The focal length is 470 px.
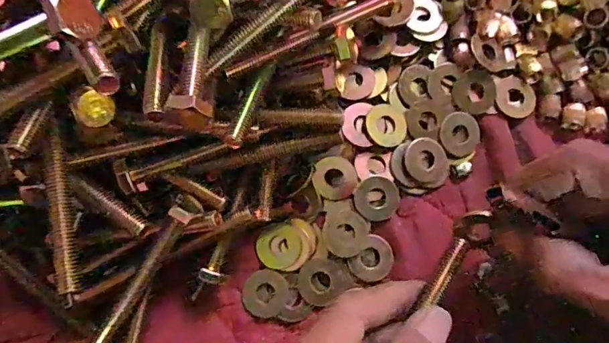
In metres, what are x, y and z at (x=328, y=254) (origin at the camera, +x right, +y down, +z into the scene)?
(0.013, 0.045, 0.255)

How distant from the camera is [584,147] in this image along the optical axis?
0.610ft

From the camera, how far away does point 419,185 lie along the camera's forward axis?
262 millimetres

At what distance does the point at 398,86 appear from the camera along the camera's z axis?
0.27 meters

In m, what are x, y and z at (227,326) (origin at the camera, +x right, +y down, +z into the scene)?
(-0.041, 0.083, 0.252)

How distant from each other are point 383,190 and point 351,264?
0.144 ft

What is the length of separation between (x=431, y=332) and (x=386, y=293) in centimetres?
2.5

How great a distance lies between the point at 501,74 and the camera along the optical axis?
0.909ft

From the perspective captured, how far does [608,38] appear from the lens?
0.26m

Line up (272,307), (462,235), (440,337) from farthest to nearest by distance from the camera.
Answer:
(272,307), (462,235), (440,337)

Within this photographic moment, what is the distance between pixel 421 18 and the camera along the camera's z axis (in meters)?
0.27

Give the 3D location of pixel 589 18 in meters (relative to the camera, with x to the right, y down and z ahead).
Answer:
(0.161, -0.086, 0.266)

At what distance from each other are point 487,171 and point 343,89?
9.3 cm

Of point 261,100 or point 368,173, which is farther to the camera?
point 368,173

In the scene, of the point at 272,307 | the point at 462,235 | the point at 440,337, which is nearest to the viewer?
the point at 440,337

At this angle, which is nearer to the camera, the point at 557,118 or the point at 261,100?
the point at 261,100

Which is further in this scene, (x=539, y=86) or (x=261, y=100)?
(x=539, y=86)

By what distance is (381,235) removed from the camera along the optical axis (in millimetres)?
259

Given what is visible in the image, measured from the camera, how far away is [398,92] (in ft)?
0.89

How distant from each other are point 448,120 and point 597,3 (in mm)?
103

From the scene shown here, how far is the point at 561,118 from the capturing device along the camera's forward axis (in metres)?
0.27
